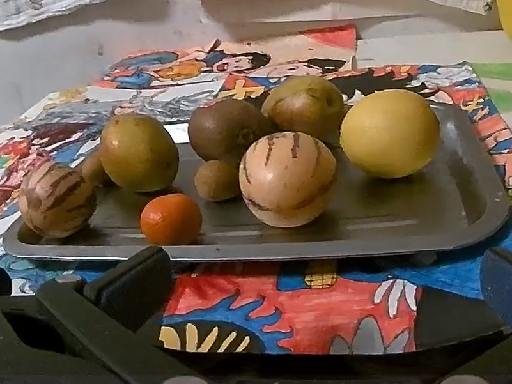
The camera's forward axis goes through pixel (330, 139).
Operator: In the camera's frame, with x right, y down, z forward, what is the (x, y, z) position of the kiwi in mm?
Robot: (-66, -7, 322)
